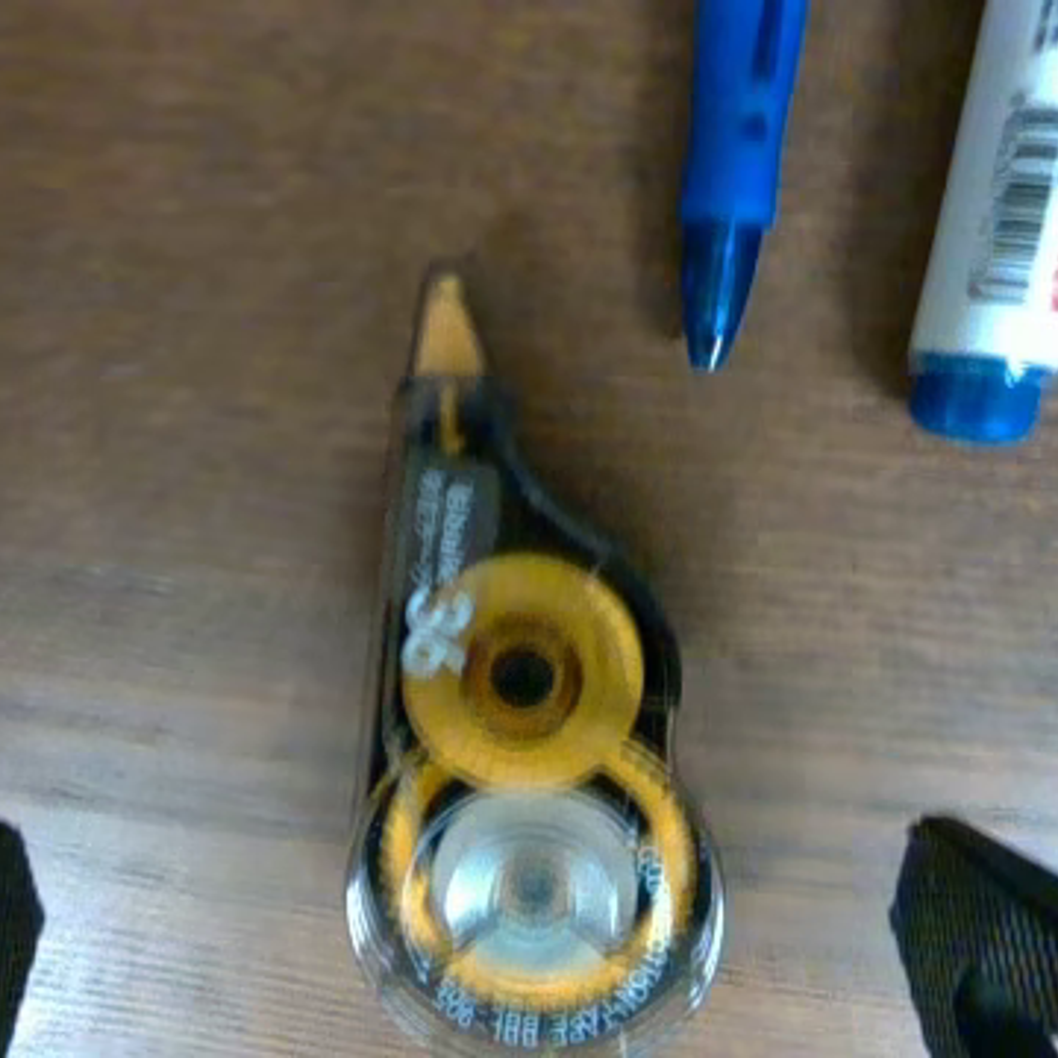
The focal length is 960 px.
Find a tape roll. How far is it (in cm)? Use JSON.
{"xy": [524, 686], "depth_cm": 11.5}
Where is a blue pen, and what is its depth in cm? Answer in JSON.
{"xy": [747, 57], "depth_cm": 10.7}
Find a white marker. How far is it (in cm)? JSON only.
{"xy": [1053, 69], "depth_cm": 9.9}
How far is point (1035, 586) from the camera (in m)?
0.121
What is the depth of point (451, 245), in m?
0.124
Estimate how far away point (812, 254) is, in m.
0.119
